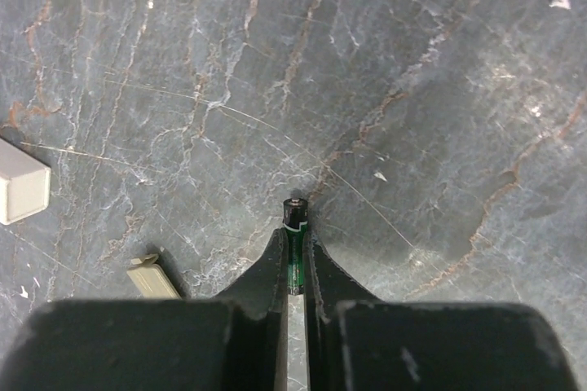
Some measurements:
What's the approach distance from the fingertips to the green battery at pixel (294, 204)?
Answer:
0.009m.
